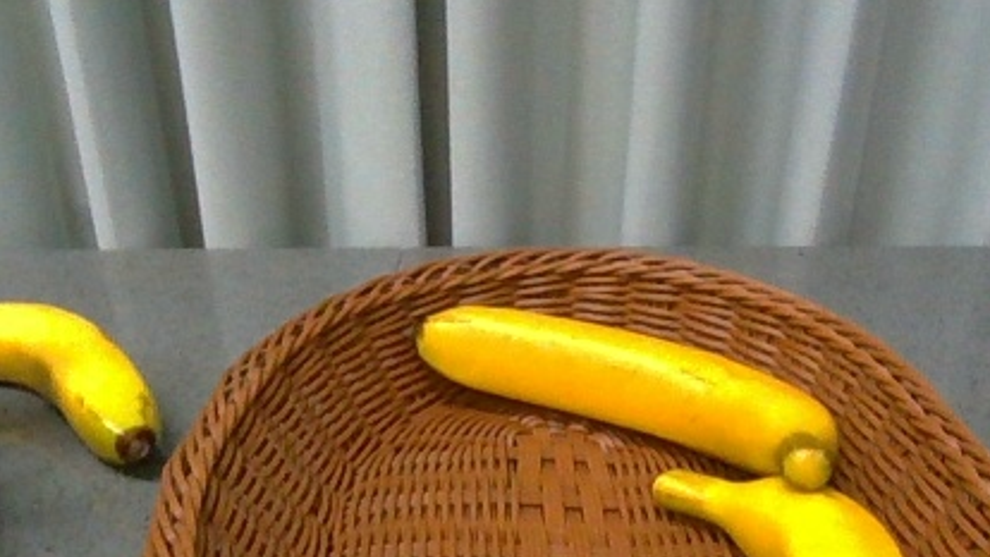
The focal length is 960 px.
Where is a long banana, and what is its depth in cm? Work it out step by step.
Position in the image: (687, 395)
Edge pixels: (427, 319), (839, 445)
Apparent size = sqrt((839 - 427)**2 + (445 - 319)**2) = 431 px
Real size ~ 17.5 cm
Distance = focal length * real size / apparent size = 960 * 17.5 / 431 = 39.0 cm
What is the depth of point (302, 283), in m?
0.605
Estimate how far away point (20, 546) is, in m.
0.370
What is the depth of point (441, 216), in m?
0.663
